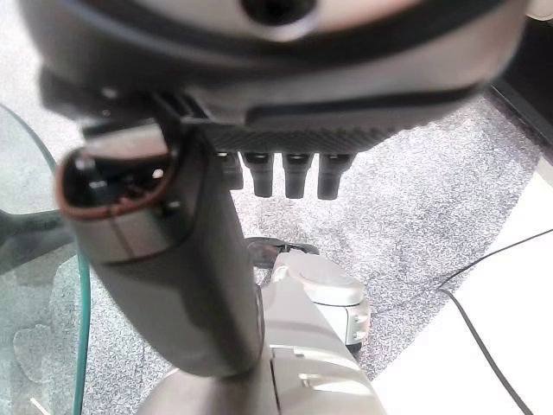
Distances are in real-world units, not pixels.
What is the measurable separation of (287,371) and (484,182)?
0.648 metres

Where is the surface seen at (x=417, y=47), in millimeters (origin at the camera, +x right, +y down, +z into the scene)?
(22, -27, 42)

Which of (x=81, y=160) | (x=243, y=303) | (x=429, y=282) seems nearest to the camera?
(x=81, y=160)

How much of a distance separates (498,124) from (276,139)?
0.733m

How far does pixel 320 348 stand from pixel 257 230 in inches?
16.24

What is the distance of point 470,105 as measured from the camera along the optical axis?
591 mm

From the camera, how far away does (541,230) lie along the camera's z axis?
0.574 meters

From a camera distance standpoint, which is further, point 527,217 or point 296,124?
point 527,217

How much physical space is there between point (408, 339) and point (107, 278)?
639 millimetres

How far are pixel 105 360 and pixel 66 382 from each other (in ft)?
0.303

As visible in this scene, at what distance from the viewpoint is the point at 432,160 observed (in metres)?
0.578

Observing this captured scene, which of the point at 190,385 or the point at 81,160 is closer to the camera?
the point at 81,160

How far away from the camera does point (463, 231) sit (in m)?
0.570

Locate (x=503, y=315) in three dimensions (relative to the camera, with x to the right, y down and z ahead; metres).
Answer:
(0.488, 0.217, 0.560)

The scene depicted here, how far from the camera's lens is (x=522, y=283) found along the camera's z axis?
565 mm

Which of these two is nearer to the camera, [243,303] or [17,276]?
[243,303]

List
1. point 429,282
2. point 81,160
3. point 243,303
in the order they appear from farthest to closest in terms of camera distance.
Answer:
point 429,282
point 243,303
point 81,160

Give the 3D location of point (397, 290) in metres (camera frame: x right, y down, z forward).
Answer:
(0.258, 0.164, 0.560)

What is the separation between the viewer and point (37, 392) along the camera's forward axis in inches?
22.41

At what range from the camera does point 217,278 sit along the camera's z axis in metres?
0.066

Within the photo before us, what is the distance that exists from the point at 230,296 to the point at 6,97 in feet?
3.013

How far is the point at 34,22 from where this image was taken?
4.3 centimetres

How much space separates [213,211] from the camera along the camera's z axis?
6.5cm
